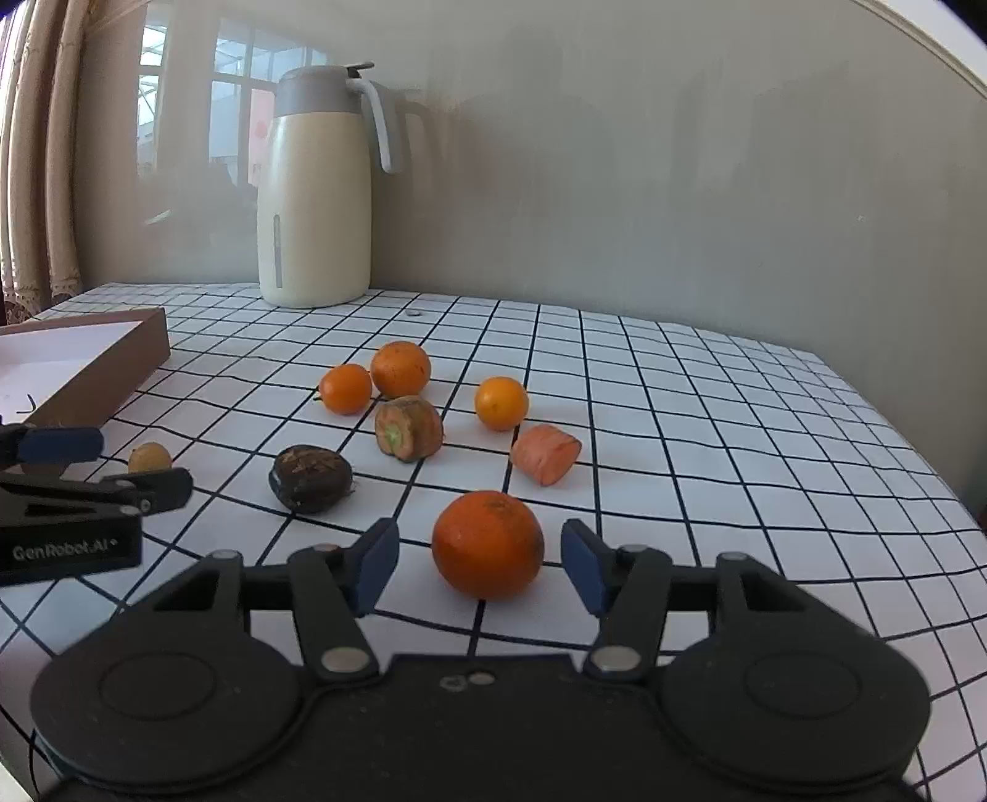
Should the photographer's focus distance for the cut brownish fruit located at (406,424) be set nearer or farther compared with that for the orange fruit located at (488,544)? farther
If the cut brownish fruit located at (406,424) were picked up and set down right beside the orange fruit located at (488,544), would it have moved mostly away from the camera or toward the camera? toward the camera
